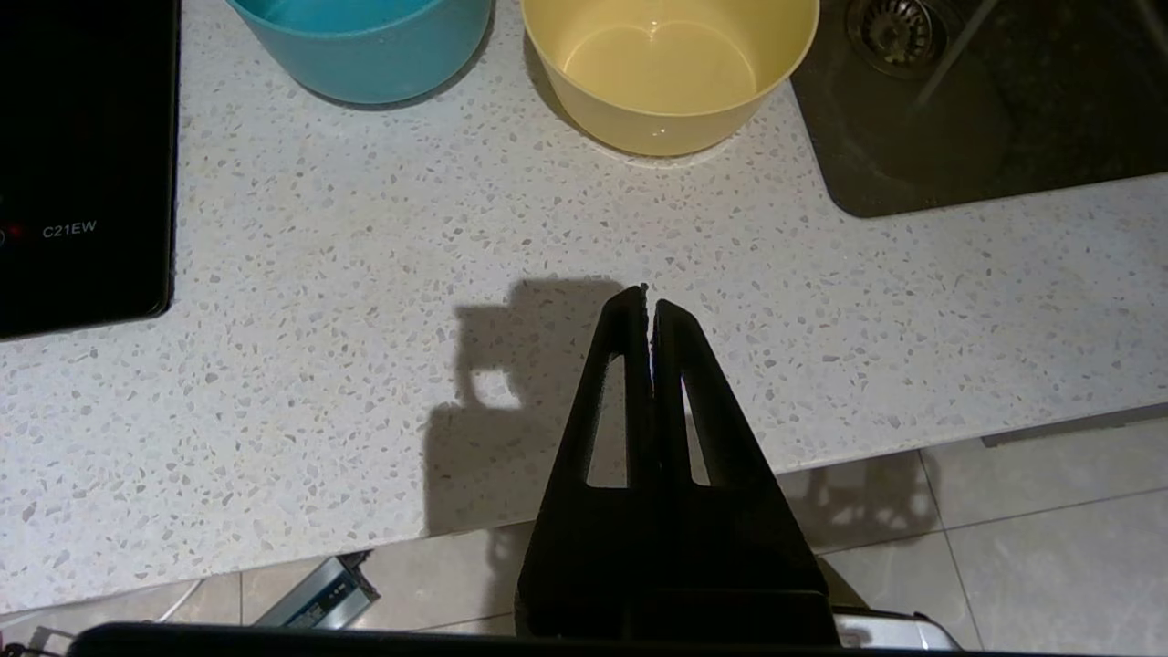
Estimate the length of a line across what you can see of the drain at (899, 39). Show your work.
Physical size ~ 5.1 cm
Endpoints: (849, 39), (947, 39)
Size in the image = 947 - 849 = 98 px
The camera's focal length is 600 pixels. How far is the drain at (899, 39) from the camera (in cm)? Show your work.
Depth = focal length * physical size / size in the image = 600 * 5.1 / 98 = 31.2 cm
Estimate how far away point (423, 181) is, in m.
0.277
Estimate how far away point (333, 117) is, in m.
0.286
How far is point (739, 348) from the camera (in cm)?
25.8
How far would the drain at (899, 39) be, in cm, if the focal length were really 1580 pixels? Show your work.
Depth = focal length * physical size / size in the image = 1580 * 5.1 / 98 = 82.2 cm
